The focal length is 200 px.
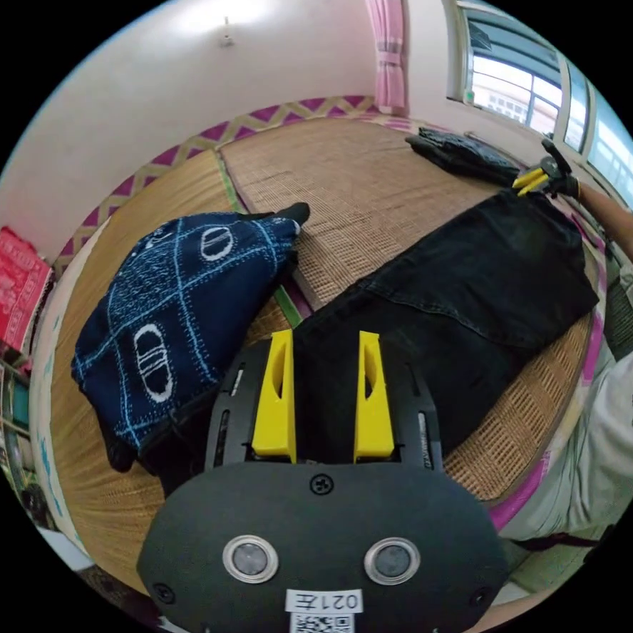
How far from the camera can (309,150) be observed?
0.648 metres

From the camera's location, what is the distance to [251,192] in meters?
0.484

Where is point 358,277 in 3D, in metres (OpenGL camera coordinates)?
(0.061, 0.057, -0.286)

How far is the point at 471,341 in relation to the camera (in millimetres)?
190

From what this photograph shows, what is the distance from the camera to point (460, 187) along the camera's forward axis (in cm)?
39.6

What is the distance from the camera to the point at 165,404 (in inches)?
6.27

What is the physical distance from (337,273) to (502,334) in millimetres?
243

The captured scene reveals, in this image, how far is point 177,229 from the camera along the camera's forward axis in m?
0.274

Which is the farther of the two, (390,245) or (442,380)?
(390,245)

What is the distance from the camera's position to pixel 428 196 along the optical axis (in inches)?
14.96

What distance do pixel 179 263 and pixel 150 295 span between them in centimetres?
5.5

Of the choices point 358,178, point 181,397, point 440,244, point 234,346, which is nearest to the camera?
point 181,397

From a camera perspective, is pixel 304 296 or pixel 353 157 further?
pixel 353 157

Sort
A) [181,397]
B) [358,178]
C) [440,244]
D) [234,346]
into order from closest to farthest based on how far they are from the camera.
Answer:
[181,397] → [234,346] → [440,244] → [358,178]

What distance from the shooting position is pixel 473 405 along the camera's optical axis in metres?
0.156

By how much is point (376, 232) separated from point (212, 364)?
32.1 cm

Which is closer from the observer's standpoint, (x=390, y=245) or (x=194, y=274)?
(x=194, y=274)

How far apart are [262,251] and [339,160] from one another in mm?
544

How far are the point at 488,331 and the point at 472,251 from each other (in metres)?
0.147

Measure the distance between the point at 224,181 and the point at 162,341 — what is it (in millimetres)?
643

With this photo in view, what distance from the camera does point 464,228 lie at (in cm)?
29.5

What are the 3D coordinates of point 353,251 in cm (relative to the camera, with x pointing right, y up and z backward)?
(5.8, 10.6, -31.3)

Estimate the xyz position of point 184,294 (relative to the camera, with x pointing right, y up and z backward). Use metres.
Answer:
(-0.150, 0.026, -0.203)
